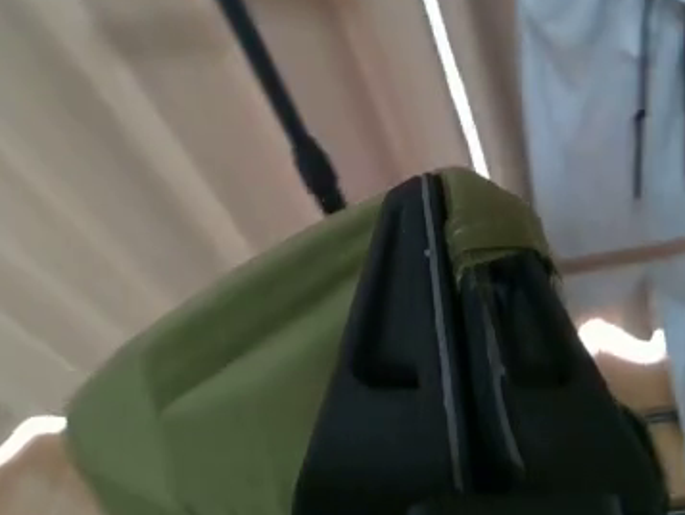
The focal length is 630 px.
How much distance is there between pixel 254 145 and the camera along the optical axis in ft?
2.883

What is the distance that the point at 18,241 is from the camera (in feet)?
3.587

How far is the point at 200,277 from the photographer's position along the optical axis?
1.140 metres

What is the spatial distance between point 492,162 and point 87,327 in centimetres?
88.0

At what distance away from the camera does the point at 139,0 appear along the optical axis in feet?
2.376

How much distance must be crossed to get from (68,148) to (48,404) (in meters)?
0.882

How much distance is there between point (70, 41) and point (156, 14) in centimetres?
12.2

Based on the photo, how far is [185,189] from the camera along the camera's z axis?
0.961 m

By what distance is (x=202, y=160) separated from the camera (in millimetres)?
910

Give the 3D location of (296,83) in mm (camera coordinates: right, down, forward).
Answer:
(-56, -220, 787)

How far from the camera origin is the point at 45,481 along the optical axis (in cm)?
156.3

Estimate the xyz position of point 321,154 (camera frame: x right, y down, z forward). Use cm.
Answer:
(-1.8, -9.7, 58.5)

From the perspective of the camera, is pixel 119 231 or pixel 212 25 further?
pixel 119 231

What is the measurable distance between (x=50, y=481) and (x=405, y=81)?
4.353ft

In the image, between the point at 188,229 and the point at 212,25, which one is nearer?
the point at 212,25

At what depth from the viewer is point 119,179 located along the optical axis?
3.139 feet

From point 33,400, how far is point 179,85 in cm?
108.1

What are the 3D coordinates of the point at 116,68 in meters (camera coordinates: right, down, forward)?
(-0.282, -0.239, 0.799)

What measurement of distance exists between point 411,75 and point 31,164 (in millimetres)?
576

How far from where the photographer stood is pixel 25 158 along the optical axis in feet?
3.081

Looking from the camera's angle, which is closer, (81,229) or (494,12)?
(494,12)
